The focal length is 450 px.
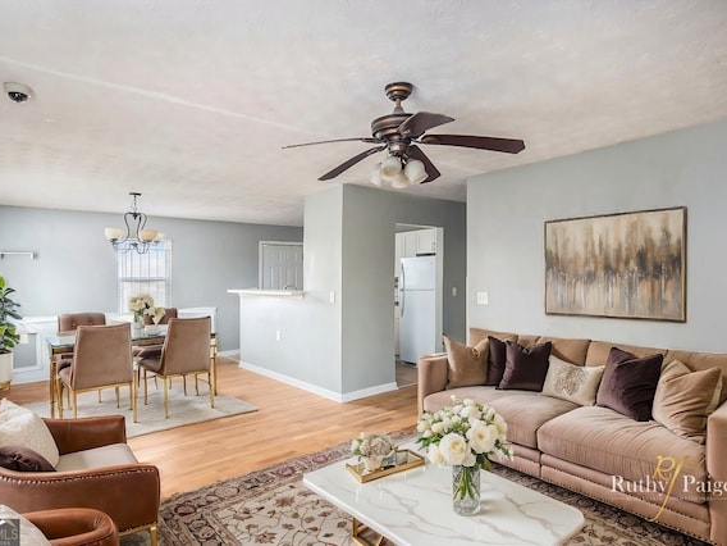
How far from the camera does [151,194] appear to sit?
5266 mm

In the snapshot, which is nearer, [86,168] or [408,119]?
[408,119]

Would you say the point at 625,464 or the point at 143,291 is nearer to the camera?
the point at 625,464

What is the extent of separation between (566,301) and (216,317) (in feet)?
19.3

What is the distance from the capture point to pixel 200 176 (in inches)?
172

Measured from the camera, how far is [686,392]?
2.63 meters

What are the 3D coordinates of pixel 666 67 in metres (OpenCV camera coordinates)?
(1.45, -0.99, 2.21)

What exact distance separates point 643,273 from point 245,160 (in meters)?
3.25

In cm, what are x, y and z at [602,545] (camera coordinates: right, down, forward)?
(122, 140, 235)

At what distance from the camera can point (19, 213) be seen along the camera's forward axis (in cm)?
593

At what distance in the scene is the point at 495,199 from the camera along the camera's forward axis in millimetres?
4407

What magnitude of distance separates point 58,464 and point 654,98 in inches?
149

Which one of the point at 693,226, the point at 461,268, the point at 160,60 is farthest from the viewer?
the point at 461,268

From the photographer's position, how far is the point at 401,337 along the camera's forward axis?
689 cm

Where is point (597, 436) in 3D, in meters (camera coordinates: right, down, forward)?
(1.35, 0.95, 2.66)

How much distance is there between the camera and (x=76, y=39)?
1825mm

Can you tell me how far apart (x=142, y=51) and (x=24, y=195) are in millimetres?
4470

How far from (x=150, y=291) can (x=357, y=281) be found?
3.90 meters

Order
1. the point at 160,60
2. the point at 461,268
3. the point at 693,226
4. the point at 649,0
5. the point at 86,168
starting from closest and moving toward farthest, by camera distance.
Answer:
the point at 649,0 < the point at 160,60 < the point at 693,226 < the point at 86,168 < the point at 461,268

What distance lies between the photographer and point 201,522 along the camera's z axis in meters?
2.51

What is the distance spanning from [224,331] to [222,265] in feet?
3.82

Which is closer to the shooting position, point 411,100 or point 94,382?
point 411,100

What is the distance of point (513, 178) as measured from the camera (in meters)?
4.26
